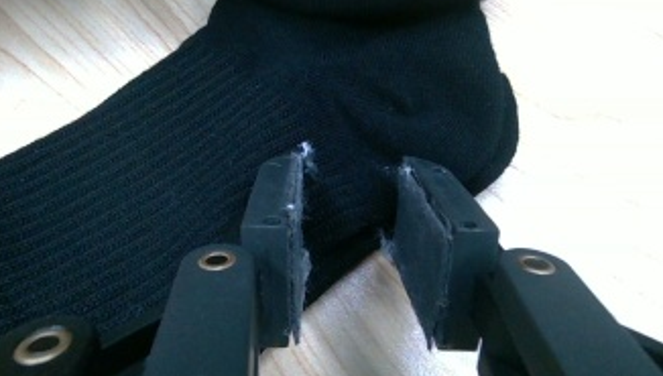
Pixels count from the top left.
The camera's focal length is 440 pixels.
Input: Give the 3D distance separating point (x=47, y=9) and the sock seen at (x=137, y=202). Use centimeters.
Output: That's roughly 9.9 cm.
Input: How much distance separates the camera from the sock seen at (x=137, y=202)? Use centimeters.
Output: 9.7 cm.
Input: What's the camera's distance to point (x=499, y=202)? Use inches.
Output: Roughly 4.5 in.
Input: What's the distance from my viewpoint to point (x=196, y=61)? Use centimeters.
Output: About 11.9 cm.
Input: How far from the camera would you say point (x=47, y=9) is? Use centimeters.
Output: Roughly 14.7 cm from the viewpoint.
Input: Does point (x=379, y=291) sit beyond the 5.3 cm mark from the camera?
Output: yes
